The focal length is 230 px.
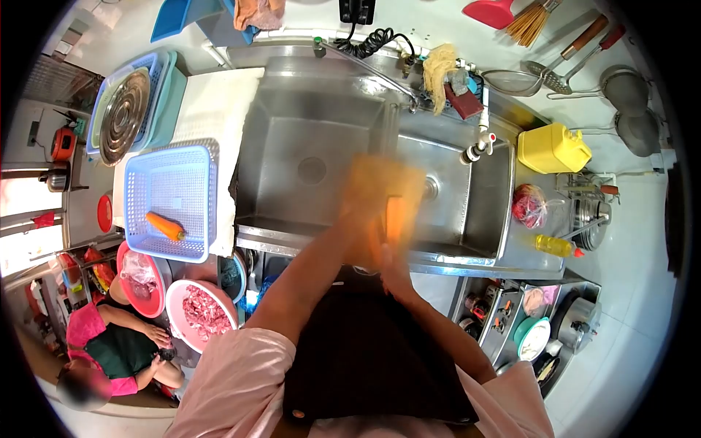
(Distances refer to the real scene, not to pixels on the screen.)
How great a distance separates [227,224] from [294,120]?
1.703 feet

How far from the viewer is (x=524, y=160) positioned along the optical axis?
0.593m

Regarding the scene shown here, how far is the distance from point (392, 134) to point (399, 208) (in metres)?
0.230

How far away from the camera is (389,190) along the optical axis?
0.622 metres

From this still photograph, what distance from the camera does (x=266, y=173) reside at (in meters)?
0.902

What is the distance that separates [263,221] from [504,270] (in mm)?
989

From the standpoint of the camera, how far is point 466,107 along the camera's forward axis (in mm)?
444

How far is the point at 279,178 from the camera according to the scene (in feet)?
2.962

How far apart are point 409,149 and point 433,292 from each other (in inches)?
40.59

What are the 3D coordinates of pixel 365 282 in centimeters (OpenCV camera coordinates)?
(6.1, 15.5, 54.5)

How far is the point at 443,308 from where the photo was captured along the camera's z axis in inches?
60.02

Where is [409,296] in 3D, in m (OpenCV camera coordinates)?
(0.138, 0.153, 0.419)

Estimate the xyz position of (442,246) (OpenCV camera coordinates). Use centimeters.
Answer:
(45.9, 11.4, 94.2)

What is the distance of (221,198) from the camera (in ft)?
2.038

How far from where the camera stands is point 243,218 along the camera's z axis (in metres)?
0.873

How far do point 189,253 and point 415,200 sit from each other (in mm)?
696

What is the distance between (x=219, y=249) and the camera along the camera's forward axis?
2.082ft
